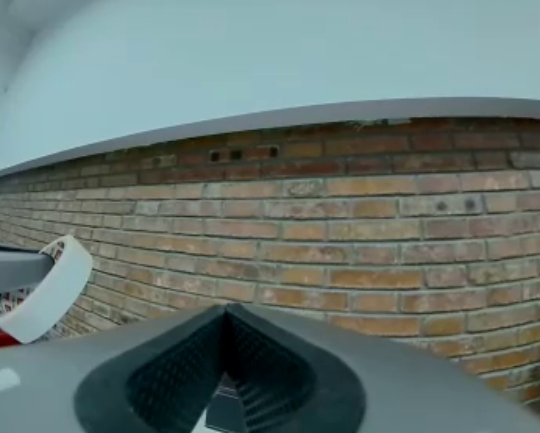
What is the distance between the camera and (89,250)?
833mm

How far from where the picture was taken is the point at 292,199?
67.4cm

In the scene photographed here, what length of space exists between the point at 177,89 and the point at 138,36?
0.492 meters

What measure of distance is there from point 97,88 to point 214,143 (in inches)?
25.85

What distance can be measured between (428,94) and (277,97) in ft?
1.243

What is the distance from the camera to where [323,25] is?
572 millimetres

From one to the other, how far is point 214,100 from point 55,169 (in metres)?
1.126

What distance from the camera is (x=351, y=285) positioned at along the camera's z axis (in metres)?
0.611

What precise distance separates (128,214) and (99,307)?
409mm

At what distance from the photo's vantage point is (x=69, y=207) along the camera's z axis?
2.978 feet

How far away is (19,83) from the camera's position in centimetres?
116.6

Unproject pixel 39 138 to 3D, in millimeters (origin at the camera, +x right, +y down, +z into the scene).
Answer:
(-1244, -403, 868)

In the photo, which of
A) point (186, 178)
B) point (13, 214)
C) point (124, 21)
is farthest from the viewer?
point (13, 214)

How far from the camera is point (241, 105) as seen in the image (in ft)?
1.950

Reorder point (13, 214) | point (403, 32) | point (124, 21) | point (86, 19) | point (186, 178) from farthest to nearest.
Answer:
1. point (13, 214)
2. point (86, 19)
3. point (124, 21)
4. point (186, 178)
5. point (403, 32)

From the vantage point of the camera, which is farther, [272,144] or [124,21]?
[124,21]

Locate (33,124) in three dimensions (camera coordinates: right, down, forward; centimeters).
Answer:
(-142.3, -53.5, 92.5)

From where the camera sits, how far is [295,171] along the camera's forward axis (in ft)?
2.240

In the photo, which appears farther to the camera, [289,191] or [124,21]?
[124,21]

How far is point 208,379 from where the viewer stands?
0.095 m

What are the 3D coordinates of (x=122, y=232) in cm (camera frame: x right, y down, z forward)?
(-56.4, 7.3, 80.1)

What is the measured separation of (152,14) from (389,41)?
1.019 m
